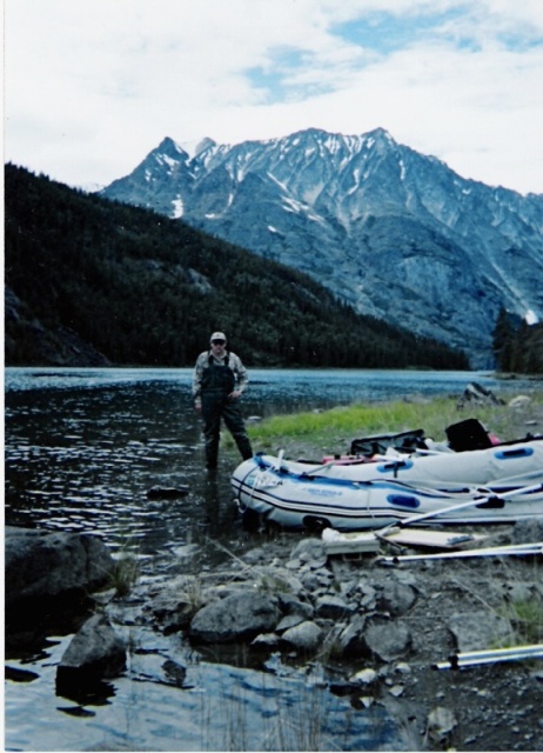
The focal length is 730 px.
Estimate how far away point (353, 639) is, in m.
5.672
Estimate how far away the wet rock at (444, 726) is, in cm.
459.0
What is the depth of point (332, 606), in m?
6.305
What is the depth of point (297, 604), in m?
6.355
